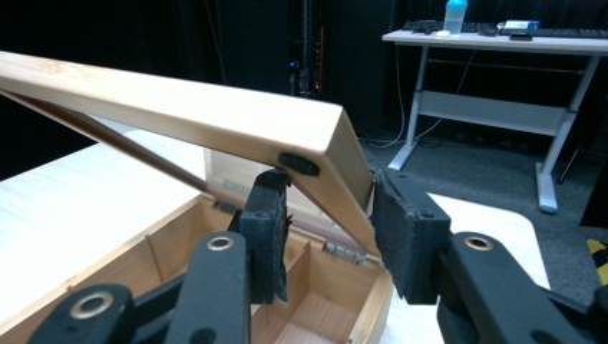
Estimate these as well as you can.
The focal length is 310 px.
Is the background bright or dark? The background is mostly dark, while the table in front is brightly lit.
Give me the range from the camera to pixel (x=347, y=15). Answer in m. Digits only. 1.81
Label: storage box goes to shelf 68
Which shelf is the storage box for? Shelf 68
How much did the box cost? The photo can't show what the box cost, so I can't tell.
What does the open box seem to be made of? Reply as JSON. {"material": "wood"}
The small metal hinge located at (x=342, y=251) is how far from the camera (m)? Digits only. 0.27
